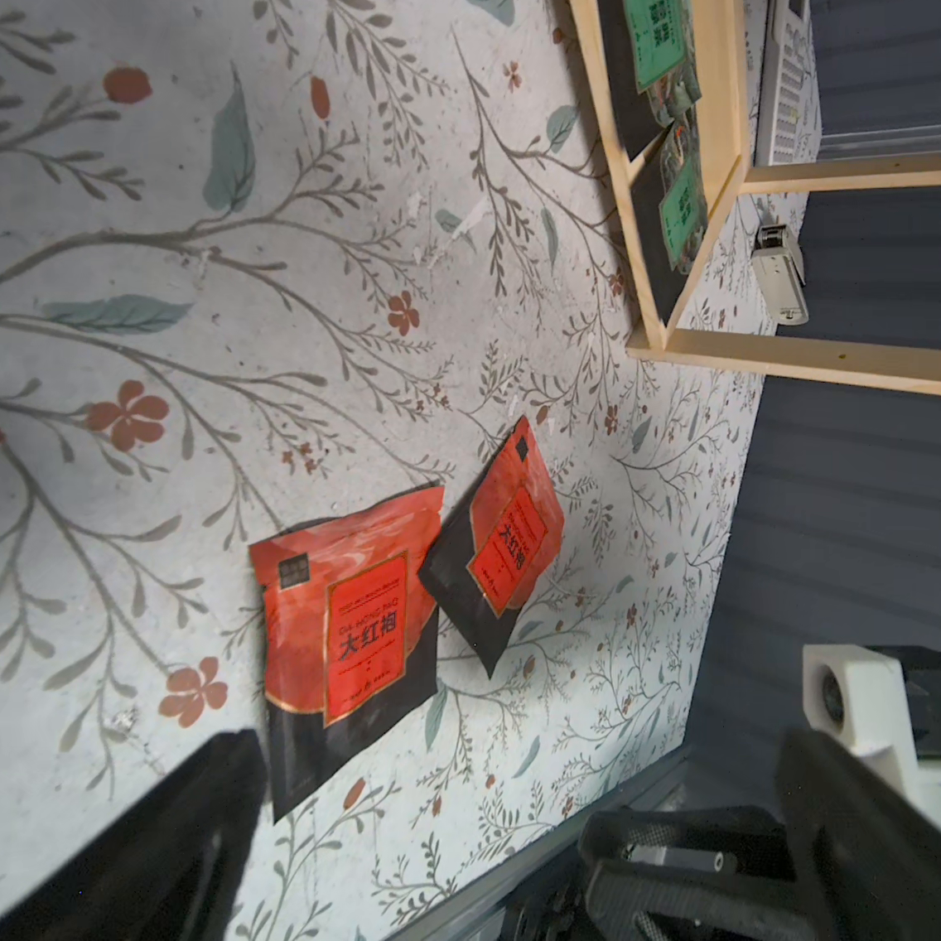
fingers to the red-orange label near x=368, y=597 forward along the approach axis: 9.0 cm.
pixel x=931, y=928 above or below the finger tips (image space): Below.
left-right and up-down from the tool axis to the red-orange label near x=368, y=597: 5.1 cm left and 4.6 cm down.
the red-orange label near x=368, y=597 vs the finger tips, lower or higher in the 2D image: Higher.
